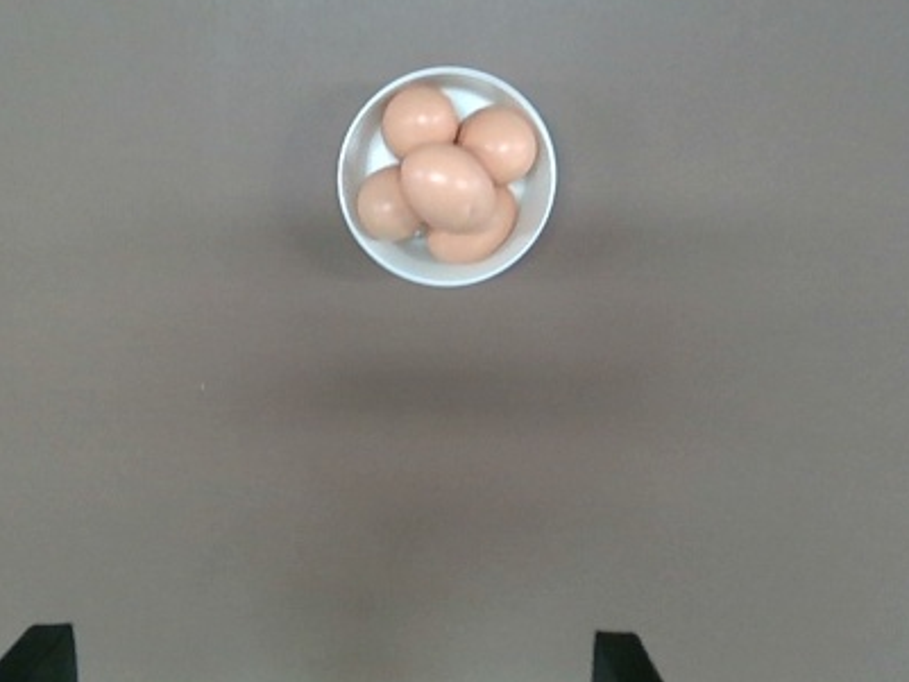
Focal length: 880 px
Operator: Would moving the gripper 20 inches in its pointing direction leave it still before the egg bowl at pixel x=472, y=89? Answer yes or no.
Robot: no
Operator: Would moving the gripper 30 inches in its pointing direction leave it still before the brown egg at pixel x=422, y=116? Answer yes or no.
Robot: no
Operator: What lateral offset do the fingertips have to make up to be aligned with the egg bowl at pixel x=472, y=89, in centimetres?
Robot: 5 centimetres right or so.
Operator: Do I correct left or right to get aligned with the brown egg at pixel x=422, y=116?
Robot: I'm going with right.
